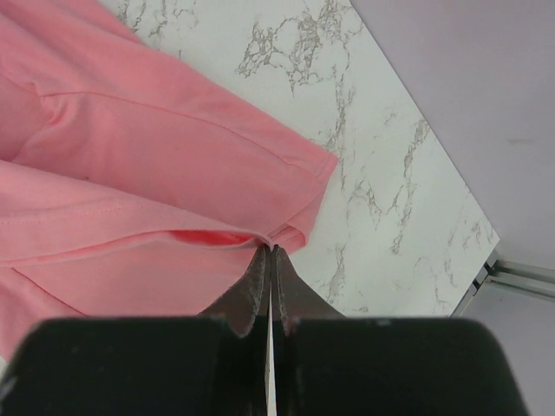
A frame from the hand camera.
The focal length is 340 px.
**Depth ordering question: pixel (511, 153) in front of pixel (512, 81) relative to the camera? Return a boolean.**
False

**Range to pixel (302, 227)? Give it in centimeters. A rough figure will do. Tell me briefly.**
Close to 30 centimetres.

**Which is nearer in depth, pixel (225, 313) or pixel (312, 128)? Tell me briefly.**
Pixel (225, 313), by the look of it.

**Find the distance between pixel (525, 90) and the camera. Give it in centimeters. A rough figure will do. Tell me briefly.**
Close to 27 centimetres.

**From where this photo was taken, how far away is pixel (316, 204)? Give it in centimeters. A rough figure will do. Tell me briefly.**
Pixel (316, 204) sits about 30 centimetres away.

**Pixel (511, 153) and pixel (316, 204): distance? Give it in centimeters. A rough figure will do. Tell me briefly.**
Looks like 20 centimetres.

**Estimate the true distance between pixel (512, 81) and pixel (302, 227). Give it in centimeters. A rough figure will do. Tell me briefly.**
That's roughly 21 centimetres.

